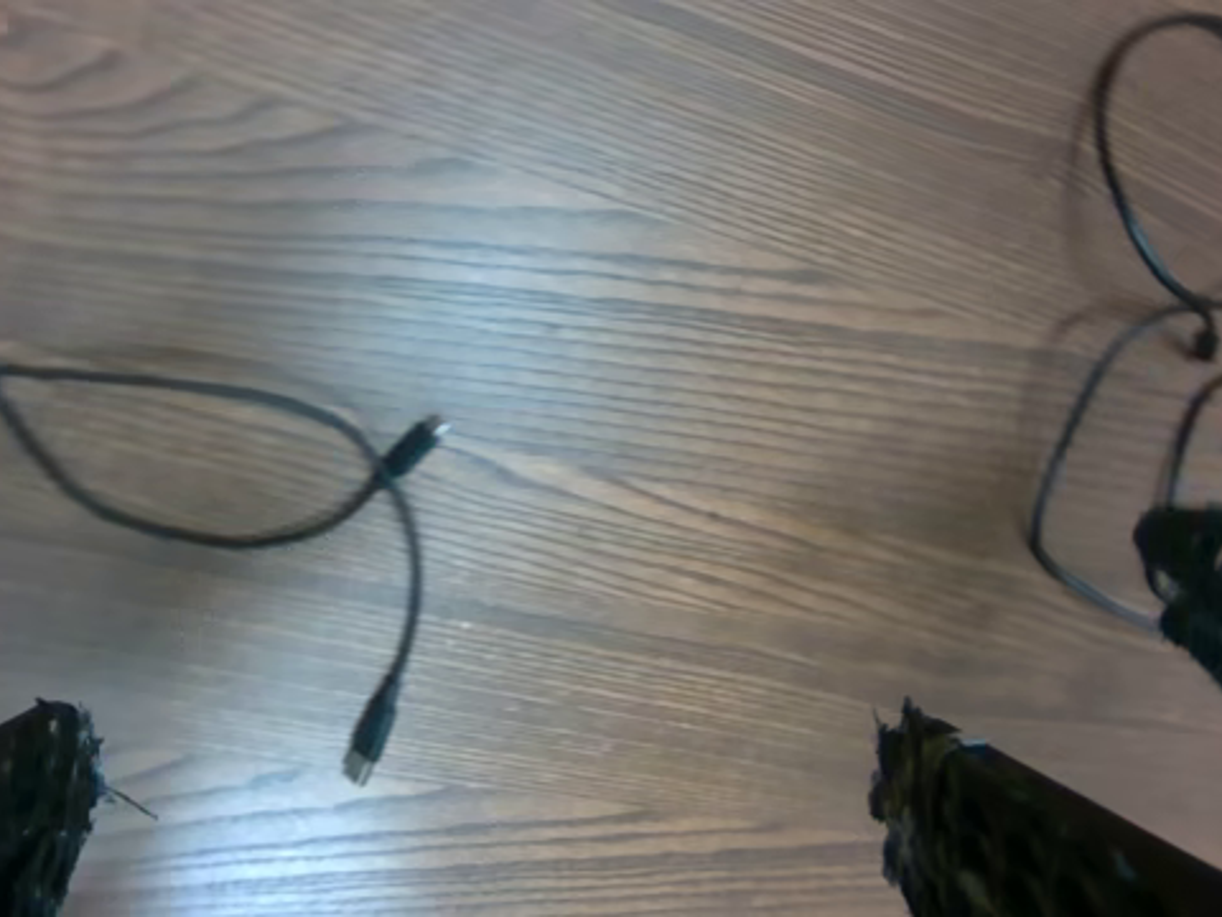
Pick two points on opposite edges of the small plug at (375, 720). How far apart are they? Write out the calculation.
Actual size ≈ 5.3 cm
Opposite edges: (355, 782), (391, 673)
Apparent size = √((391 - 355)² + (782 - 673)²) = 115 px
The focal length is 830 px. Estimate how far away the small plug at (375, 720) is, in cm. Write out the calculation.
Distance from the camera = focal length · actual size / apparent size = 830 · 5.3 / 115 = 38.3 cm
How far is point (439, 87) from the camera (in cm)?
35.3
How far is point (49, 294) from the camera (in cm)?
32.9
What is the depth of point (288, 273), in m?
0.349
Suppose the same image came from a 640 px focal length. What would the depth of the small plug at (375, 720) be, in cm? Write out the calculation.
Distance from the camera = focal length · actual size / apparent size = 640 · 5.3 / 115 = 29.5 cm
